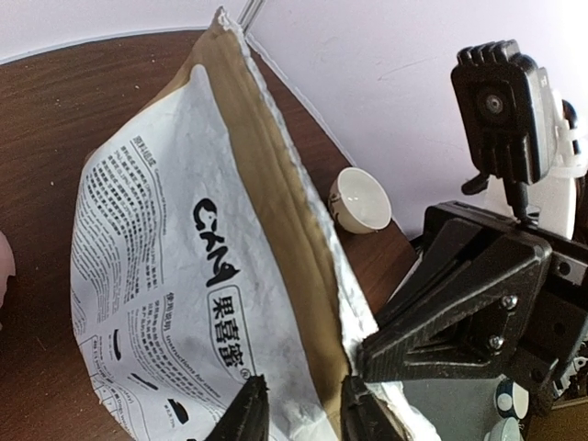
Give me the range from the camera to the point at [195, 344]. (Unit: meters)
0.119 m.
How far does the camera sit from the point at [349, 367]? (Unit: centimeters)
9.7 cm.
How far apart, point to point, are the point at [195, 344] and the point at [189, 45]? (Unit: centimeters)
64.0 cm.
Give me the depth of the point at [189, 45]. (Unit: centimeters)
54.5 cm.
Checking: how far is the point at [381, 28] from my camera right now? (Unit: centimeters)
52.7 cm.
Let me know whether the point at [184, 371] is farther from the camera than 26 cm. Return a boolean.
False
